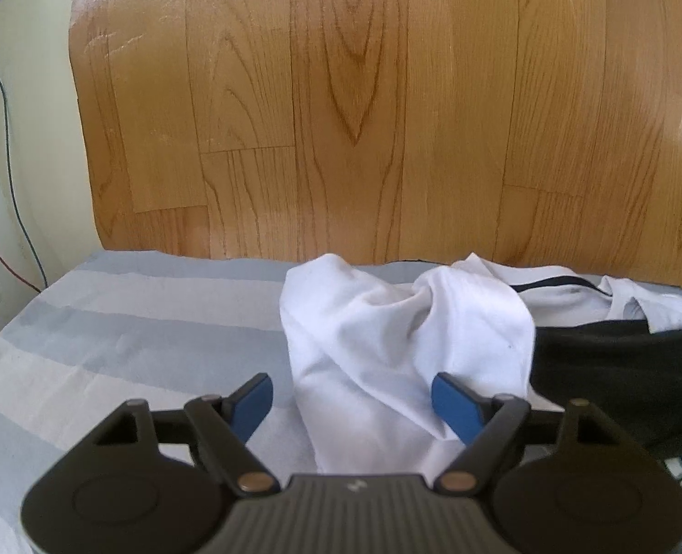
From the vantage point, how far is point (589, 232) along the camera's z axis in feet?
0.854

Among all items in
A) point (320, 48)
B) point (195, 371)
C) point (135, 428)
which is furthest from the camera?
point (320, 48)

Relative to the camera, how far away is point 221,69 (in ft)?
0.776

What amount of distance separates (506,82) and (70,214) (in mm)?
458

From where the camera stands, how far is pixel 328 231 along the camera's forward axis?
29.8cm

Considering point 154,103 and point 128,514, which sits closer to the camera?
point 128,514

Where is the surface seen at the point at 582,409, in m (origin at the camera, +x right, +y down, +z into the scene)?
(0.068, 0.037, 0.074)

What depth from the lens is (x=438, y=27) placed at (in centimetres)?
20.4

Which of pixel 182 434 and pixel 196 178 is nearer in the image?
pixel 182 434

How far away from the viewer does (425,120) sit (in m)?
0.246

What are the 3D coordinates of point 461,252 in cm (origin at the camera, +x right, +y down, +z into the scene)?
(10.6, -2.3, 29.1)

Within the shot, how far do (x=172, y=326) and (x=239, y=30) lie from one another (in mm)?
240

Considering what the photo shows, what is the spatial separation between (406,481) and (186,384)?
16.2 centimetres

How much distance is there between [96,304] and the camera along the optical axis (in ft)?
0.767

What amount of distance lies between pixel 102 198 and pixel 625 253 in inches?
21.78

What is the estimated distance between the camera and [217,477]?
0.202ft

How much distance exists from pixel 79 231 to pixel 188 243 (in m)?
0.156

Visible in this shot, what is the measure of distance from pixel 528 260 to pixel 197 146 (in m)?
0.319

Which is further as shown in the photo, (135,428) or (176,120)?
(176,120)

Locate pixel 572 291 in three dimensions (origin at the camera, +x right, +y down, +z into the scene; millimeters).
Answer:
(174, 8, 216)

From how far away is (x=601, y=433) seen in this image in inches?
2.48

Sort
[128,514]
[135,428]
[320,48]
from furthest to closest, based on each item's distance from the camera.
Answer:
[320,48], [135,428], [128,514]

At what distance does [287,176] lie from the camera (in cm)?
28.0
